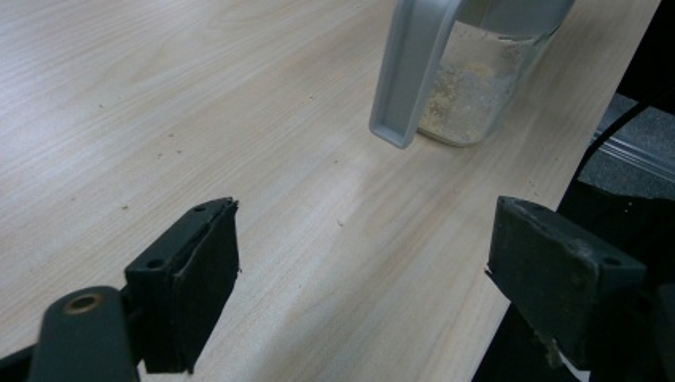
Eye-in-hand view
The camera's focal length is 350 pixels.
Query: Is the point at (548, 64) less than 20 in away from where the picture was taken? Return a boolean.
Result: true
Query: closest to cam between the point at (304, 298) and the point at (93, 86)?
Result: The closer one is the point at (304, 298).
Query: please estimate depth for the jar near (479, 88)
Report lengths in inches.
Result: I'd say 6.5 in.
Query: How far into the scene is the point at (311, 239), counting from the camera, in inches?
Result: Estimated at 6.3 in.
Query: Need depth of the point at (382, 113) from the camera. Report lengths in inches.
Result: It's roughly 6.3 in from the lens.
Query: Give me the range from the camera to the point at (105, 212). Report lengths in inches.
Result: It's 6.3 in away.
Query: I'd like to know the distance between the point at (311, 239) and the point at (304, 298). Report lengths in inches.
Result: Straight line: 1.1 in.
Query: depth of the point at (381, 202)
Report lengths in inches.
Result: 6.8 in or so.
